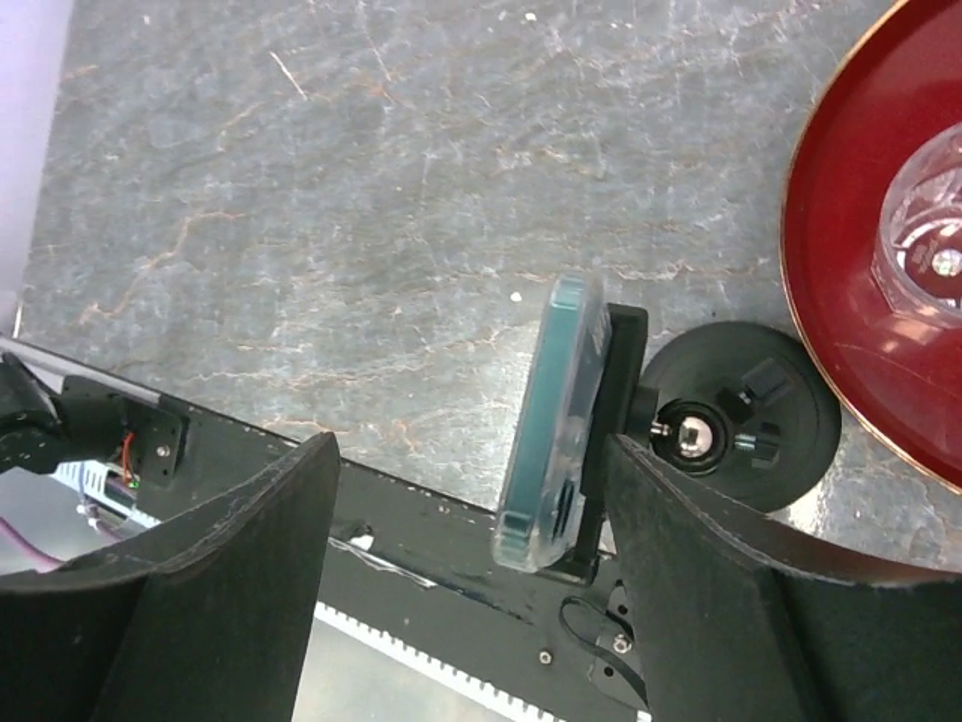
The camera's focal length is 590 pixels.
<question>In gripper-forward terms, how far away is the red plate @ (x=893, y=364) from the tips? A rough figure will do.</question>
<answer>About 12 cm</answer>
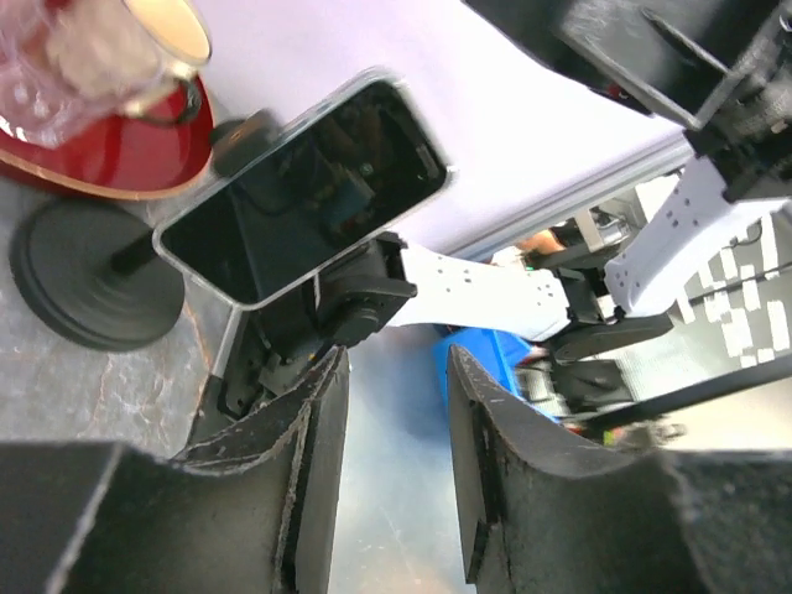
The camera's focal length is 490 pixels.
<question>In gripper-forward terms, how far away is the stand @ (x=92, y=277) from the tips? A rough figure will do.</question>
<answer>About 13 cm</answer>
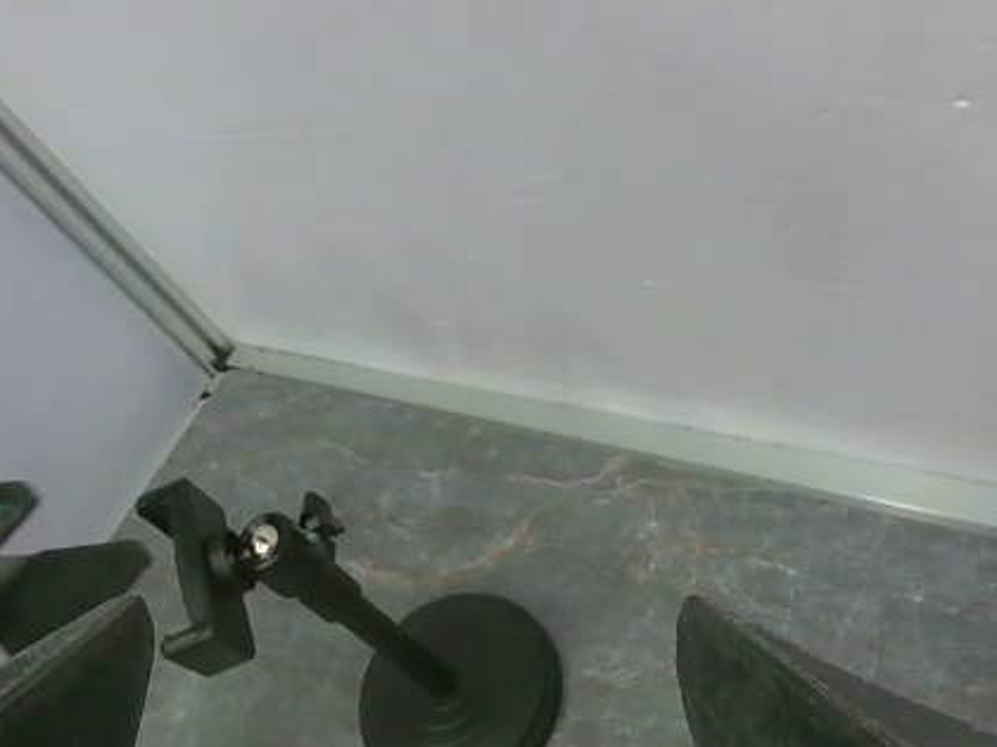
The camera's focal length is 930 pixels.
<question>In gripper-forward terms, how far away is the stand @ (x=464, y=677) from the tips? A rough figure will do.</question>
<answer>About 15 cm</answer>
